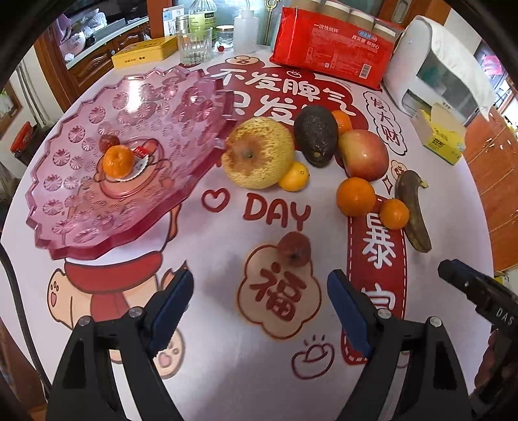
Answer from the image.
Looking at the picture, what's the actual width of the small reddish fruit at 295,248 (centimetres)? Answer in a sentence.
Edge to edge, the small reddish fruit at 295,248 spans 2.8 centimetres.
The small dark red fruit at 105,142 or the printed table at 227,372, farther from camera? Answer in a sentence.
Of the small dark red fruit at 105,142 and the printed table at 227,372, the one sitting further away is the small dark red fruit.
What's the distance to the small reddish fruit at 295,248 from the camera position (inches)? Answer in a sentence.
Relative to the camera, the small reddish fruit at 295,248 sits at a depth of 6.7 inches.
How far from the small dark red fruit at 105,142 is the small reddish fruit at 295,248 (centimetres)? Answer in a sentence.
The estimated distance from the small dark red fruit at 105,142 to the small reddish fruit at 295,248 is 26.4 centimetres.
